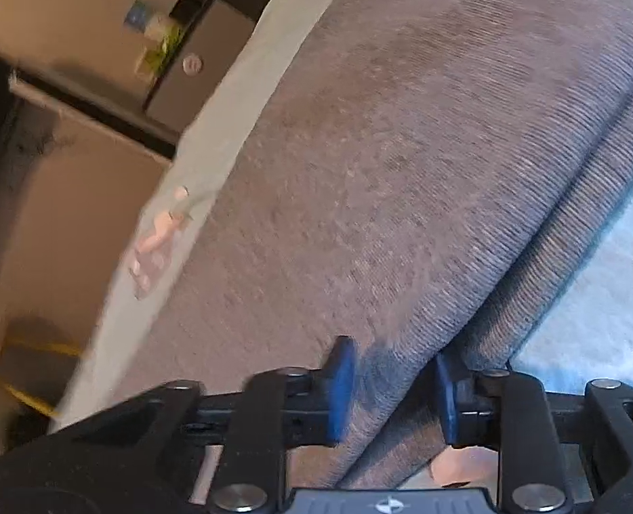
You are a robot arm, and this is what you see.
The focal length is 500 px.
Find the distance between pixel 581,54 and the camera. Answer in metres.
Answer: Pixel 581,54 lies at roughly 0.113 m from the camera.
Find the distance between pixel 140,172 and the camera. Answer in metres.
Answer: Pixel 140,172 lies at roughly 1.817 m from the camera.
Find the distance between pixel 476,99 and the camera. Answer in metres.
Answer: Pixel 476,99 lies at roughly 0.138 m from the camera.
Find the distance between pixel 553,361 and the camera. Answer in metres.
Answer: Pixel 553,361 lies at roughly 0.111 m from the camera.
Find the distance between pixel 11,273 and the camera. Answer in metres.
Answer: Pixel 11,273 lies at roughly 1.862 m from the camera.
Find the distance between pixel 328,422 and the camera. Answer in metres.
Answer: Pixel 328,422 lies at roughly 0.091 m from the camera.
